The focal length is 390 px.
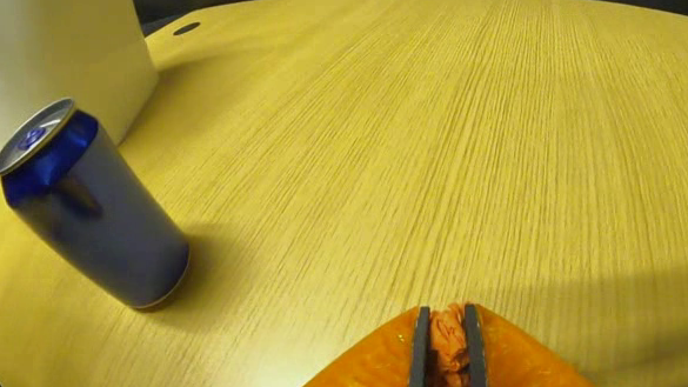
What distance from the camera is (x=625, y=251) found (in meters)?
0.153

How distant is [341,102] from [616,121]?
0.212m

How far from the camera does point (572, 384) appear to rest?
0.081m

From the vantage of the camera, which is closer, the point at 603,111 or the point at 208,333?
the point at 208,333

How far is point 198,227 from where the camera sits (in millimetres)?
230

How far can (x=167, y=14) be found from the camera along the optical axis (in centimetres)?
73.7

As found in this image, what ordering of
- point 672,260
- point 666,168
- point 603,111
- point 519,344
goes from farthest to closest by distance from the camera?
point 603,111 → point 666,168 → point 672,260 → point 519,344

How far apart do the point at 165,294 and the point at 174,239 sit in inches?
1.38

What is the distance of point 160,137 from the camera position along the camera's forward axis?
1.081 ft

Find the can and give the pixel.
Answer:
(88,202)

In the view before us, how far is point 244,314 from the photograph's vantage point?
17.9 centimetres

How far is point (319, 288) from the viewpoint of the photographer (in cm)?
18.1

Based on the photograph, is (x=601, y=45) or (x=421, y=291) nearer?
(x=421, y=291)

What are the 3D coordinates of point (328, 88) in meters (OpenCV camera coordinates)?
(-0.016, -0.101, 0.323)

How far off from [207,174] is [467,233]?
18.4 centimetres

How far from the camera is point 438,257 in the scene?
7.09 inches

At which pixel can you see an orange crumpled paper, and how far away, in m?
(447, 351), 0.120 m

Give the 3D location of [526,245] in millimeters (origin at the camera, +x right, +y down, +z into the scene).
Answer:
(88, 29, 172)

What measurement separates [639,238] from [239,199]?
23.4cm
